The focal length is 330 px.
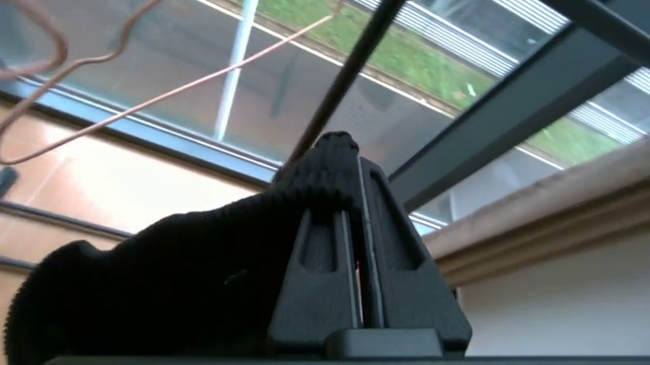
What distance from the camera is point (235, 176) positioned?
1.317 meters

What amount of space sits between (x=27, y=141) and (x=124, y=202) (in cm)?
35.7

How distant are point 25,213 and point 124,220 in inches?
10.19

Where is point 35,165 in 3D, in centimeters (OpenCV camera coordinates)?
(-93.6, -4.6, 103.2)

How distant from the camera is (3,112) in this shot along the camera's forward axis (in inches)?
41.68

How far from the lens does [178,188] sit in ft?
3.917

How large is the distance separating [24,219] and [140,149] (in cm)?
39.9

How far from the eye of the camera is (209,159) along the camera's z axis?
1285mm

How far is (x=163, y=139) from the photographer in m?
1.240

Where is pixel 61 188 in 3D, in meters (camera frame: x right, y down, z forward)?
(-0.849, 0.025, 1.031)

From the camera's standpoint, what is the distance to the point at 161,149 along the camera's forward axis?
123.1cm

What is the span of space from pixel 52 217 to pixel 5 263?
0.158 metres

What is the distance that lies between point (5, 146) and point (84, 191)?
26.8 centimetres

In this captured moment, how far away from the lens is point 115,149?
3.794ft

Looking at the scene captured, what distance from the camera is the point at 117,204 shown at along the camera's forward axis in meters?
1.081

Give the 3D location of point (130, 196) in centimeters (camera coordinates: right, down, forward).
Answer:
(-67.1, 5.4, 111.1)

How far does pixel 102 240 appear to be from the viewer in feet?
3.324

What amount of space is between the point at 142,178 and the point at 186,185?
0.147m
